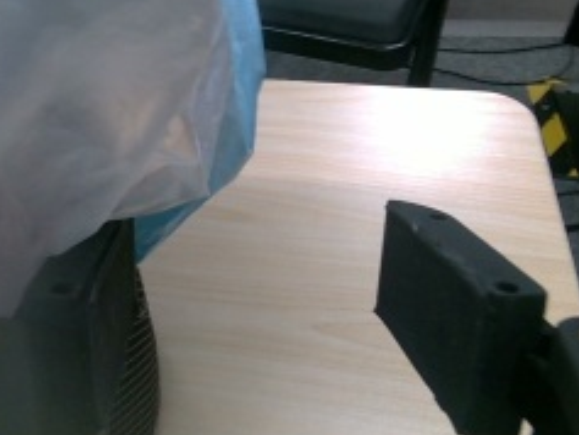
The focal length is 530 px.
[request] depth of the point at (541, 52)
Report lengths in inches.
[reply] 56.9 inches
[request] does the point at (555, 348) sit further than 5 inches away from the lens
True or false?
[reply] False
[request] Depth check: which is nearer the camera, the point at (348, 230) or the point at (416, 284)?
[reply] The point at (416, 284)
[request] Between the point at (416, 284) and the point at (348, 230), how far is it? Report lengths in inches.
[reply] 6.7 inches
